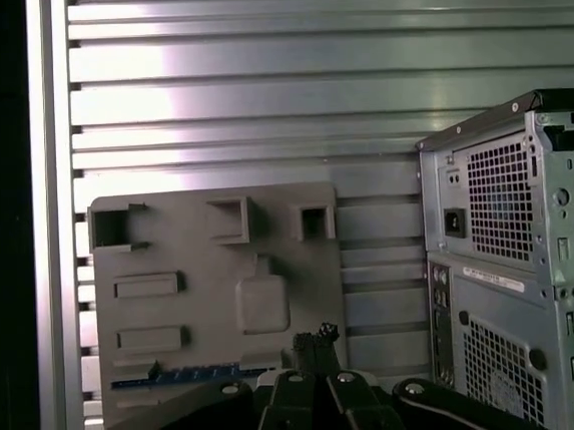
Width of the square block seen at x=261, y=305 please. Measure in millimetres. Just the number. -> 28
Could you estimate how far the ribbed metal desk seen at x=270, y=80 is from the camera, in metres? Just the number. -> 0.368
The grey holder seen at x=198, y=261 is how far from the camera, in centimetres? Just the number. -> 35.1
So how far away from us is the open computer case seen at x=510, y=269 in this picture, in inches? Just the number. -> 9.6
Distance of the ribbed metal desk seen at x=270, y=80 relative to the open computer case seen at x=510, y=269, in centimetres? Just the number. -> 24.9
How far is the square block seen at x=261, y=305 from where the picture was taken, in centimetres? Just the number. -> 21.6
